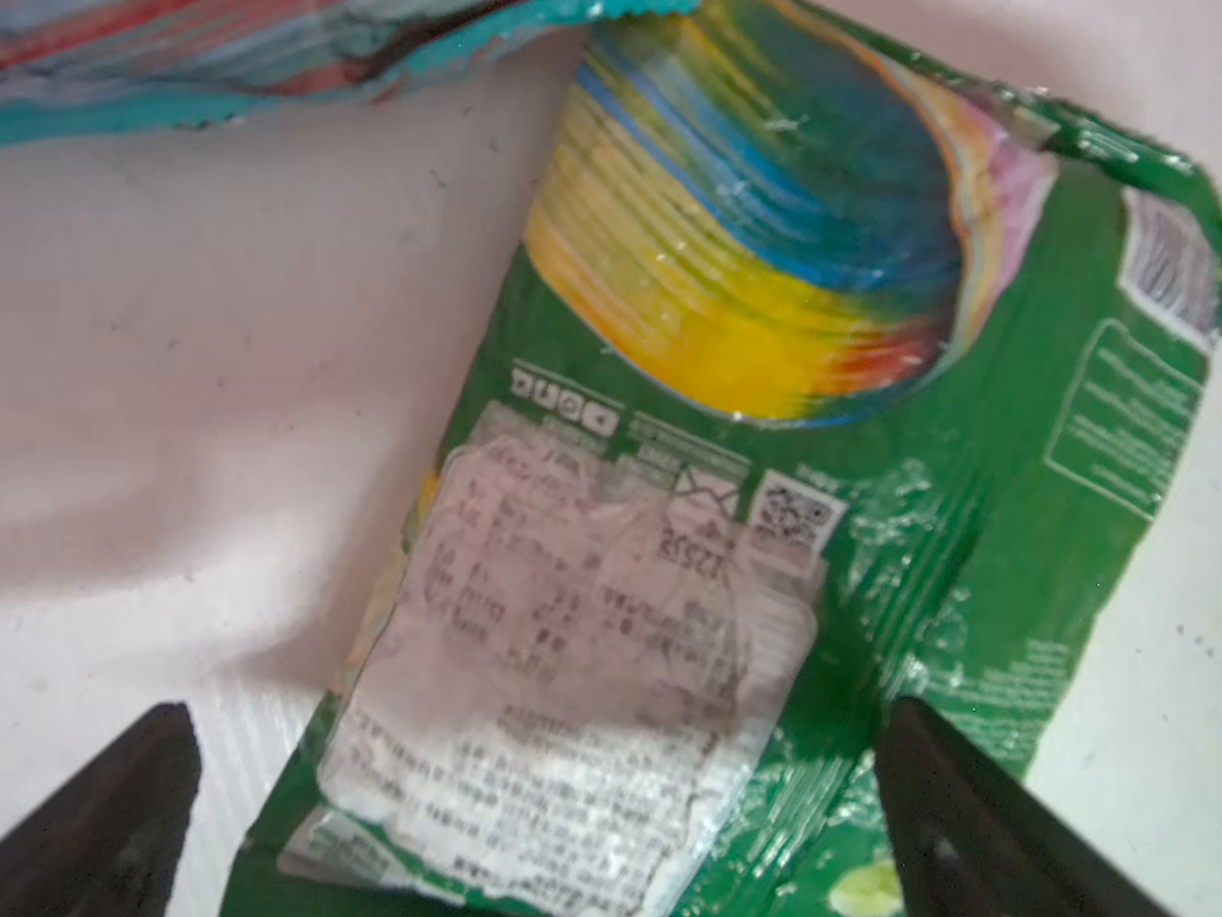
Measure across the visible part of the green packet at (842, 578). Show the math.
Actual size ≈ 10.9 cm
Edge pixels: (450, 421), (1074, 671)
Apparent size = √((1074 − 450)² + (671 − 421)²) = 672 px
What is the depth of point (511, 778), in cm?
9.9
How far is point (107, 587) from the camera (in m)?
0.115
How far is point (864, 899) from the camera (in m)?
0.111
